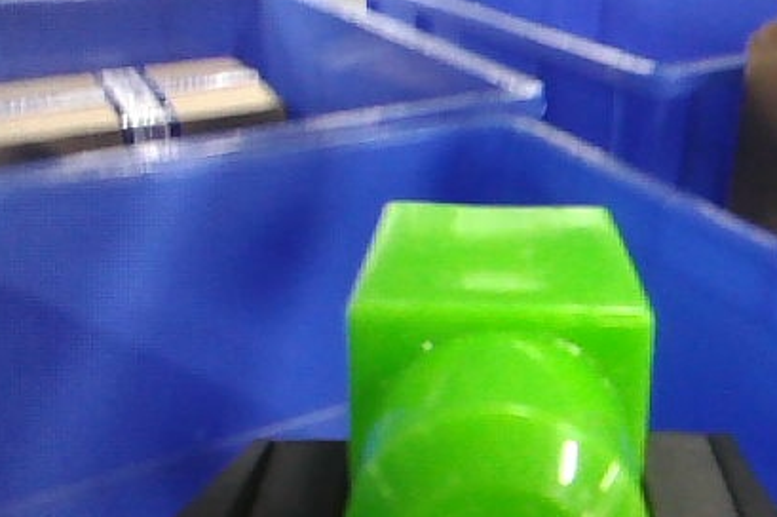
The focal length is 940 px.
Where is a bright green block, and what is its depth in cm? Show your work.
Location: (502, 320)
Edges: (352, 465), (640, 472)
Apparent span = √((640 - 352)² + (472 - 465)²) = 288 px
Physical span ≈ 2.8 cm
Distance from the camera = focal length · physical span / apparent span = 940 · 2.8 / 288 = 9.1 cm
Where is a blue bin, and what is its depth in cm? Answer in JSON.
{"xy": [629, 84], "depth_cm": 62.7}
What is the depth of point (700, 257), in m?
0.395
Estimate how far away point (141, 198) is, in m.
0.433
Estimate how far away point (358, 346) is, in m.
0.096
